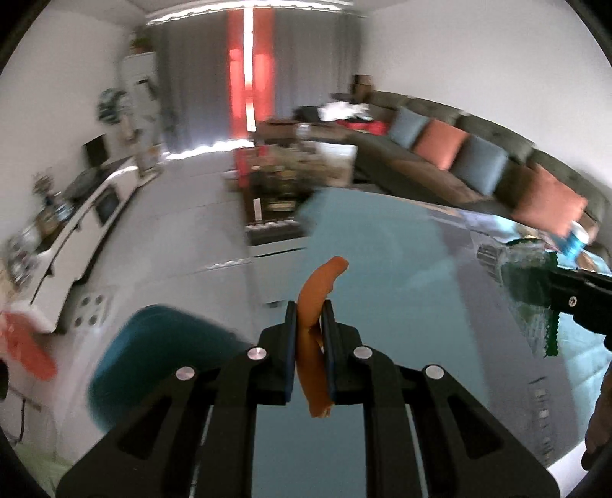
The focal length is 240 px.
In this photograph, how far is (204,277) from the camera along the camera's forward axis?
123.6 centimetres

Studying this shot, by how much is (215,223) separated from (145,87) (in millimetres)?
2373

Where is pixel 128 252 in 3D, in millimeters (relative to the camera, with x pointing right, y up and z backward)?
(-1326, -20, -1368)

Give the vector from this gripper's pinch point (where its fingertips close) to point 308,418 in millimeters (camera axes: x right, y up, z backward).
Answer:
(0, -84, -4)

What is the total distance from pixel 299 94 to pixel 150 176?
7.925 feet

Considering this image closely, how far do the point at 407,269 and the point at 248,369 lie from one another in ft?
0.741

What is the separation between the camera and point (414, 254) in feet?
0.882

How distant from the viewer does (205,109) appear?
274.0 centimetres

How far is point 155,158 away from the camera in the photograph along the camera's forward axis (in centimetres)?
244.4

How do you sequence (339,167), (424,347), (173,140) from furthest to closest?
(173,140)
(339,167)
(424,347)

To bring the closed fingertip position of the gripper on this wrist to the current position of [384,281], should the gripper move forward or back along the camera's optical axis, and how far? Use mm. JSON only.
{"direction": "forward", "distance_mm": 105}

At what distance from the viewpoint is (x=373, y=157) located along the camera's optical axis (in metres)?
1.787

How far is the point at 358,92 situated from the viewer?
9.380 ft

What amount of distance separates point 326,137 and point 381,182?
749mm

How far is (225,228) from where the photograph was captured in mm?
1599

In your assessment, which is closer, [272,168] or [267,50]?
[272,168]

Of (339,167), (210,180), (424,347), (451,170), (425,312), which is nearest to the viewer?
(424,347)

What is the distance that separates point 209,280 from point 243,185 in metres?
0.548

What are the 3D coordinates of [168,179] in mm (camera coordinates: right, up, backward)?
(-1643, 826, -2341)

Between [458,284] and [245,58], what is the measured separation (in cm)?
367.6

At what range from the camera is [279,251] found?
0.841 meters

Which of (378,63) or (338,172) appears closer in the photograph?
(338,172)

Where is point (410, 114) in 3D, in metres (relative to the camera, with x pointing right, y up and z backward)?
(0.999, 1.308, -1.847)

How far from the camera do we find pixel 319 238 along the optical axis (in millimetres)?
290

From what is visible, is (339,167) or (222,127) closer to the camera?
(339,167)

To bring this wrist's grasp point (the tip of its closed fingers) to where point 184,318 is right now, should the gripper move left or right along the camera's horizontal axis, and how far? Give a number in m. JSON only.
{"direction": "left", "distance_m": 0.157}

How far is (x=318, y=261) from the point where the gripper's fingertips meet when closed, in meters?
0.132
